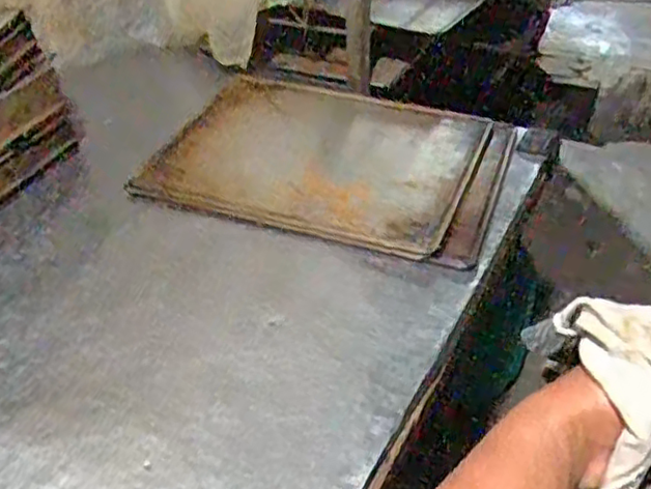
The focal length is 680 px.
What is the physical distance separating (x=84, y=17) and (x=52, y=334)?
2.804ft

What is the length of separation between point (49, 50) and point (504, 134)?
2.770 feet

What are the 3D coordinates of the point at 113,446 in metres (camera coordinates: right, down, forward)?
(-0.209, 0.199, 0.671)

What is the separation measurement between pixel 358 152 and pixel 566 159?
1749 mm

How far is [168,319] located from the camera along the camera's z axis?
80.5 cm

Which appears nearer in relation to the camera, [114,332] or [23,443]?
[23,443]

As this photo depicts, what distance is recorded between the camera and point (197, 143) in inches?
40.72

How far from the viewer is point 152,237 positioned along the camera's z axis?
920 millimetres

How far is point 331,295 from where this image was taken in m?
0.811

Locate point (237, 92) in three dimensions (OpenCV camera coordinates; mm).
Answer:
(-146, -253, 1132)

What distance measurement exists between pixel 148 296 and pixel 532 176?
22.61 inches

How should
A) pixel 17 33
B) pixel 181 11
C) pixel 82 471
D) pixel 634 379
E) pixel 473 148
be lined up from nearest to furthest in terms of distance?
pixel 634 379 < pixel 82 471 < pixel 17 33 < pixel 473 148 < pixel 181 11

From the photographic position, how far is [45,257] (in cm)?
91.8

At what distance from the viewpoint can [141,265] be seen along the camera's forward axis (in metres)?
0.881

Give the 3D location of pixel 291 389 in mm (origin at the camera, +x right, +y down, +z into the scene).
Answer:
(-35, 152, 713)

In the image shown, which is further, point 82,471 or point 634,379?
point 82,471

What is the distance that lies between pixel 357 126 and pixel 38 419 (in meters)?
0.625

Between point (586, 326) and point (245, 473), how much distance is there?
0.374 metres

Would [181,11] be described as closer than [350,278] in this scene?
No

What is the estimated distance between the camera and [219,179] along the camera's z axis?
0.978 meters

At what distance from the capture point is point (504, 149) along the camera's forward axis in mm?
1037

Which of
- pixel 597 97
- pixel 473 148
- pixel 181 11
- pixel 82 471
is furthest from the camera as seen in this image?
pixel 597 97

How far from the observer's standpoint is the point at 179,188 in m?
0.977
